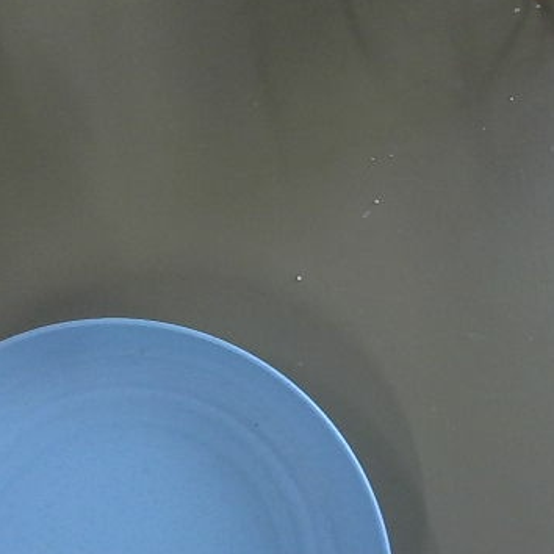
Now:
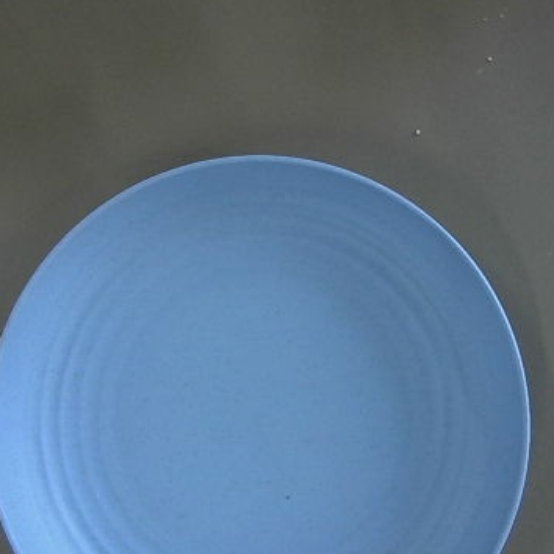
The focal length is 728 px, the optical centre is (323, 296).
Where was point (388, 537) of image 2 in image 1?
out of view
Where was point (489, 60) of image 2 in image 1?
[377, 202]
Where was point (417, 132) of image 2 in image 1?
[299, 277]
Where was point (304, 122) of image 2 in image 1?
[181, 266]
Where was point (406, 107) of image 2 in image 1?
[288, 250]
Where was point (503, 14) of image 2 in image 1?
[393, 154]
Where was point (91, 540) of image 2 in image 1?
out of view
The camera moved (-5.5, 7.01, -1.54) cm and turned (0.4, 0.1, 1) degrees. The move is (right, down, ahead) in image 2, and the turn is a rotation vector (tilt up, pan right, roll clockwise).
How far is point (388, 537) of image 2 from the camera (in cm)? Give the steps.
Match in image 1: out of view, so can't triangulate
Estimated depth ≈ 31.9 cm
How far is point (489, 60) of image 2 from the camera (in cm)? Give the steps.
Match in image 1: (377, 202)
Lens distortion: small
With the camera's turn undone = (377, 202) rotated by (-0.4, -0.1, -1) degrees = (374, 206)
Parallax in y = 206 − 60 = 146 px
Pixels from centre = 206 − 296 = -90 px
Depth = (focal length × move down − pixels from centre × move ahead) ÷ parallax = (728 × 7.01 − (-90) × (-1.54)) ÷ 146 = (5103.28 − 138.6) ÷ 146 = 4964.68 ÷ 146 = 34.0 cm
